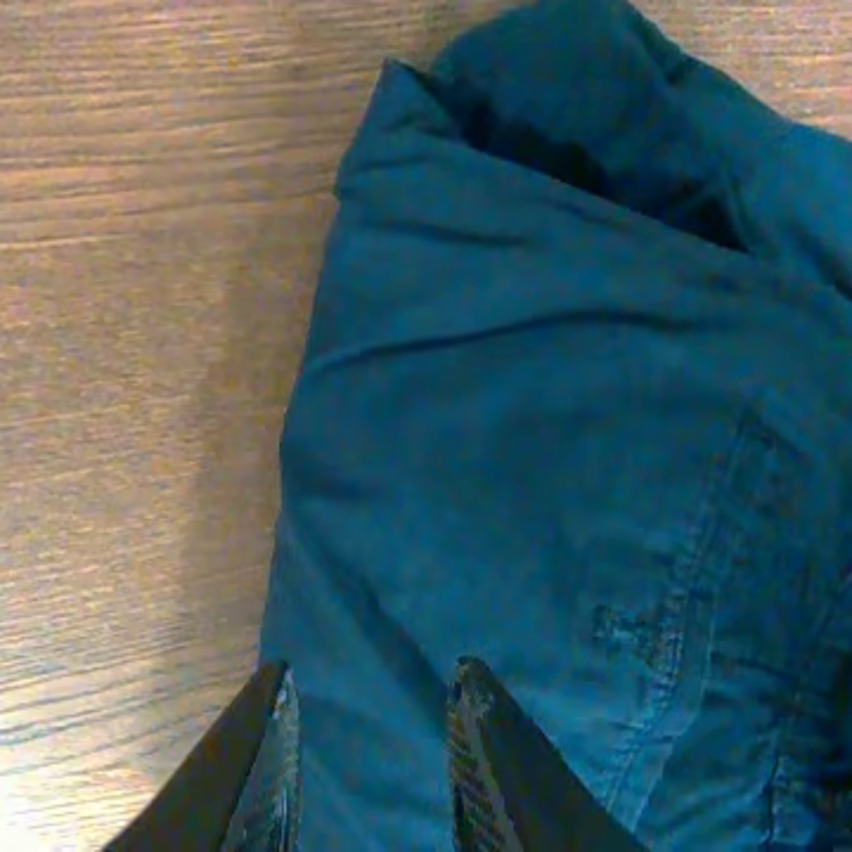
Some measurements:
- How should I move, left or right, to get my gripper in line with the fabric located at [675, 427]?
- To bring the tool in line with the fabric located at [675, 427], nudge it right.
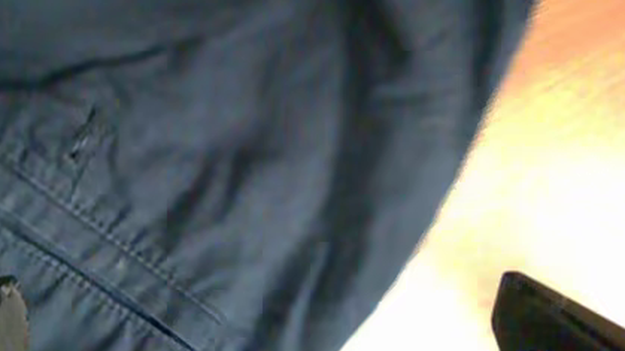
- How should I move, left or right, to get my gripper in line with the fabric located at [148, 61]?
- To bring the tool in line with the fabric located at [148, 61], nudge it left.
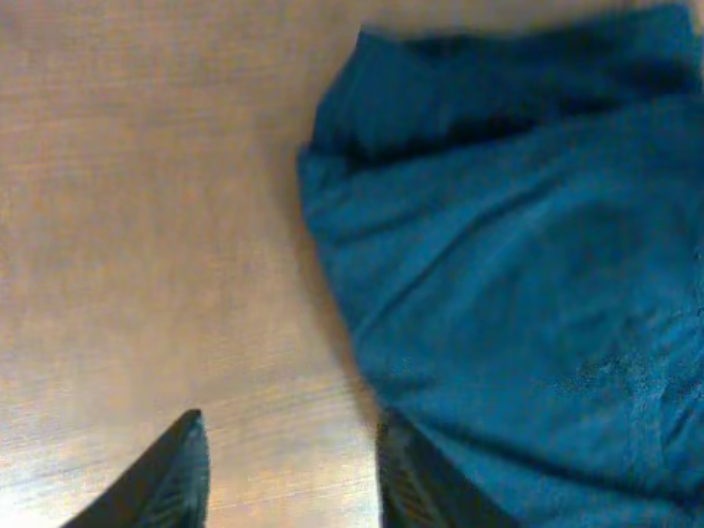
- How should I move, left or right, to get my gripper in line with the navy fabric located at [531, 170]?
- To bring the tool in line with the navy fabric located at [531, 170], nudge it right.
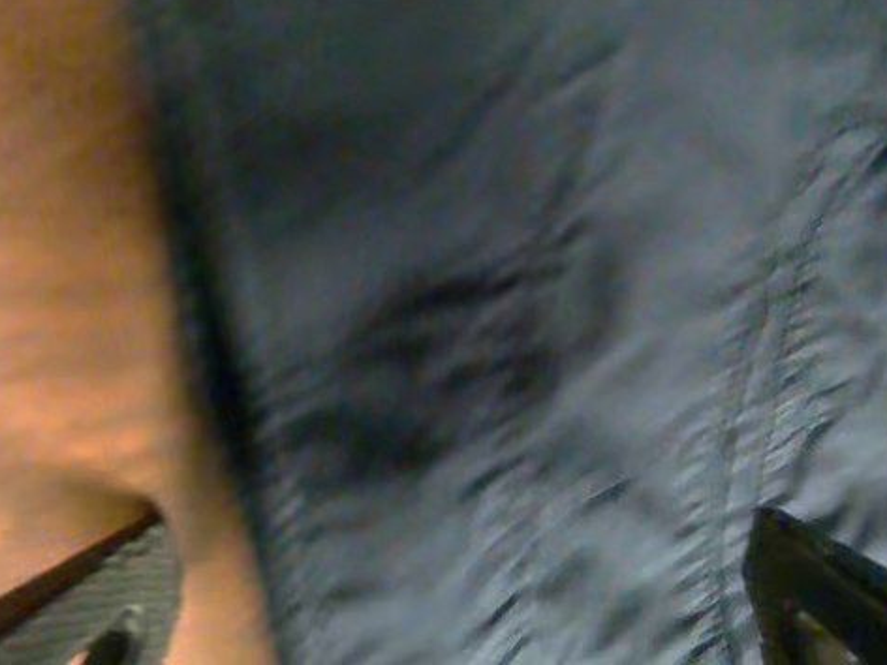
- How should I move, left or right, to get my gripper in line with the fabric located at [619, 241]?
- To bring the tool in line with the fabric located at [619, 241], nudge it right.
